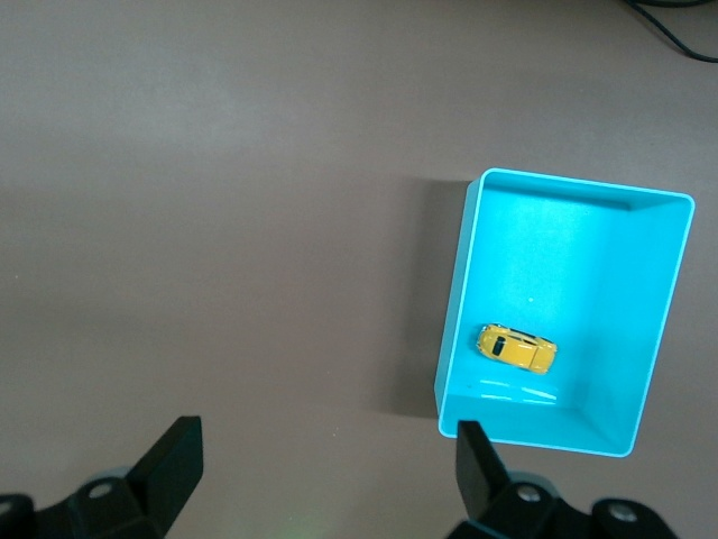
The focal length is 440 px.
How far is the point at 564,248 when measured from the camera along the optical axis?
58.7cm

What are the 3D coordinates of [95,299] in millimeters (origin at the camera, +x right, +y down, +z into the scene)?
(-375, 39, 607)

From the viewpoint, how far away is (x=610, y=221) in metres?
0.574

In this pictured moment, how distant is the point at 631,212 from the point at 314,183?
406mm

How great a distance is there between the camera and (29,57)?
0.555 m

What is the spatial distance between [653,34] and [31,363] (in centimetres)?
95.3

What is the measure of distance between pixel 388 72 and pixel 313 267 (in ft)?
0.895

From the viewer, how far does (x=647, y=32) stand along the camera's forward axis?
54.1 centimetres

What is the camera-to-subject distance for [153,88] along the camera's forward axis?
1.836ft

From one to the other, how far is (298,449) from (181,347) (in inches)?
8.98

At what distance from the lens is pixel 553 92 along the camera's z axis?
0.555m

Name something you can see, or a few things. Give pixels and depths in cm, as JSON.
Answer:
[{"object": "bin", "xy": [454, 326], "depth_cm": 50.2}, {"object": "car", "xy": [515, 349], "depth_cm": 58.2}]

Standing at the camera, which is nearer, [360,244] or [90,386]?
[360,244]

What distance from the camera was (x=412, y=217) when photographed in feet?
1.915

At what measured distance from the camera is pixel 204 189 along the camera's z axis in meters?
0.581

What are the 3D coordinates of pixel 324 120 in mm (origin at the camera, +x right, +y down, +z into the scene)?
(-48, -196, 565)

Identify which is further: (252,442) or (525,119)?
(252,442)
